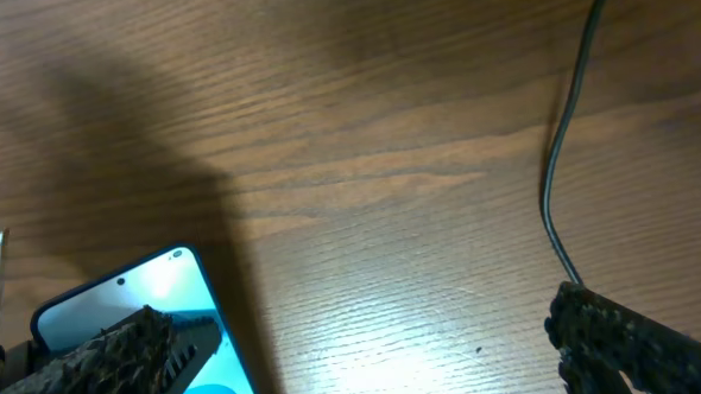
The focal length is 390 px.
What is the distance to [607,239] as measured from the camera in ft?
0.753

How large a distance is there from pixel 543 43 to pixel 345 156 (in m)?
0.137

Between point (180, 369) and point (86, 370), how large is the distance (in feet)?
0.467

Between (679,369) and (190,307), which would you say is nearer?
(679,369)

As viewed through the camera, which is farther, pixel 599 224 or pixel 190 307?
pixel 599 224

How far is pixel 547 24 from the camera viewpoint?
0.229 metres

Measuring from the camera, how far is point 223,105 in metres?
0.255

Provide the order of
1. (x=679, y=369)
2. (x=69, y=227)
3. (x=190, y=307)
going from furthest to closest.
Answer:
(x=69, y=227)
(x=190, y=307)
(x=679, y=369)

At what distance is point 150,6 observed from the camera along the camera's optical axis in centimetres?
25.9

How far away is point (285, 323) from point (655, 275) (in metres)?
0.226

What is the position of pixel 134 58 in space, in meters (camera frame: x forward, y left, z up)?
(0.262, 0.150, 0.096)

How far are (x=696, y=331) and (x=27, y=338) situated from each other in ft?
1.458

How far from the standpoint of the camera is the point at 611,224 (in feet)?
0.751

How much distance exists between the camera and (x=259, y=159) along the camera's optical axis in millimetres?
254

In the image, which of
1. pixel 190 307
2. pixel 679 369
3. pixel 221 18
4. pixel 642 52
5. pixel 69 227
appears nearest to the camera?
pixel 679 369

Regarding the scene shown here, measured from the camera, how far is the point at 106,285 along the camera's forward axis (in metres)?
0.180

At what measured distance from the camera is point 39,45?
0.888ft

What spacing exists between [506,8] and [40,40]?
0.321 meters

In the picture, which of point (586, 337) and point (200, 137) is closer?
point (586, 337)

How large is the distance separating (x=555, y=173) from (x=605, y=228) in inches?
1.69

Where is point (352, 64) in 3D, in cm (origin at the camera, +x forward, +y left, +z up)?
(24.4, -0.1, 8.4)

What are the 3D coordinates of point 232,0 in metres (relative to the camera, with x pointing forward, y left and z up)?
(0.252, 0.079, 0.131)

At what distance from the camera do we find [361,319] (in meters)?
0.250
